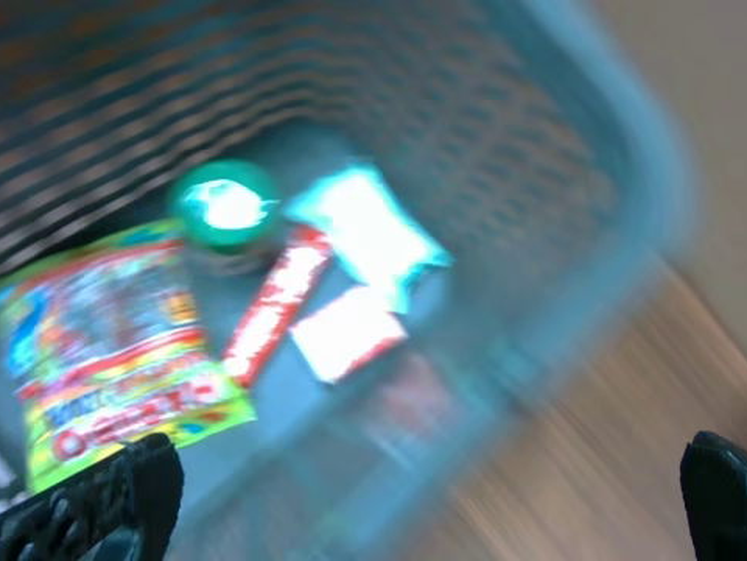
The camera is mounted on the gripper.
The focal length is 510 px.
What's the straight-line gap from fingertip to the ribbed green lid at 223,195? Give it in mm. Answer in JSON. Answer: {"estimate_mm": 303}
